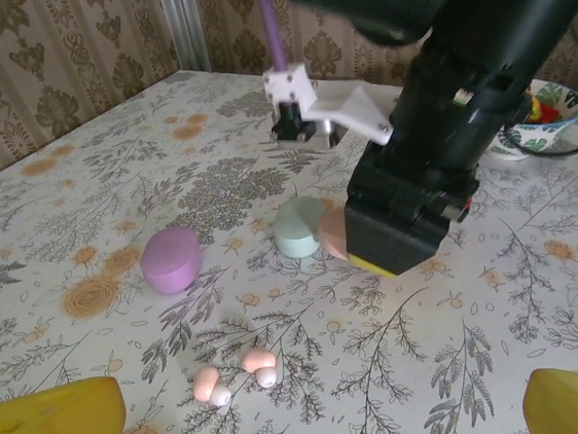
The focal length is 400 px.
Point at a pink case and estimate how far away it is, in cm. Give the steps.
Position in the image: (171, 257)
Endpoints: (141, 270), (200, 251)
Apparent size = √((200 - 141)² + (270 - 251)²) = 62 px
Physical size ≈ 4.6 cm
Depth = focal length × physical size / apparent size = 400 × 4.6 / 62 = 29.7 cm
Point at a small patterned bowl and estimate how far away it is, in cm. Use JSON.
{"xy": [534, 136], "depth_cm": 37.2}
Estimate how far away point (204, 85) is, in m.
0.656
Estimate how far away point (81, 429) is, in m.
0.079
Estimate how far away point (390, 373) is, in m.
0.248
